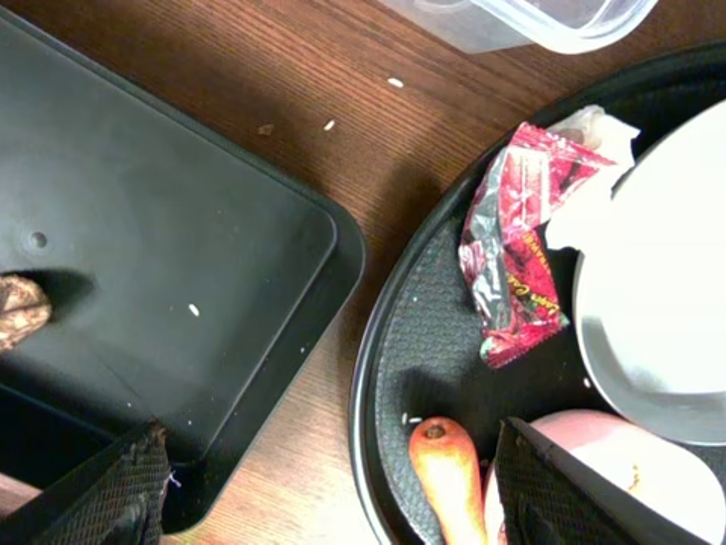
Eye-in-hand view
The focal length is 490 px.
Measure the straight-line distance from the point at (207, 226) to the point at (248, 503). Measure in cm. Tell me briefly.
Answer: 16.5 cm
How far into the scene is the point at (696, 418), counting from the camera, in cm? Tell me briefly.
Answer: Maybe 27.5 cm.
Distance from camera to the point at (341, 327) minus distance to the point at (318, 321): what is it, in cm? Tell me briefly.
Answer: The gap is 3.4 cm.
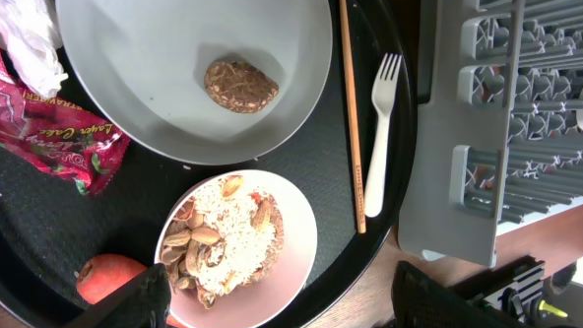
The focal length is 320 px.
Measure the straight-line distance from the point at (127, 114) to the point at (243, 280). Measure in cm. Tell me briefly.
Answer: 14.8 cm
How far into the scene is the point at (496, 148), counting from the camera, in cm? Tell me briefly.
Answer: Maybe 27.4 cm.
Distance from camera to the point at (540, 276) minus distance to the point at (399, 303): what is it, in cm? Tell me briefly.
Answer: The gap is 42.7 cm.
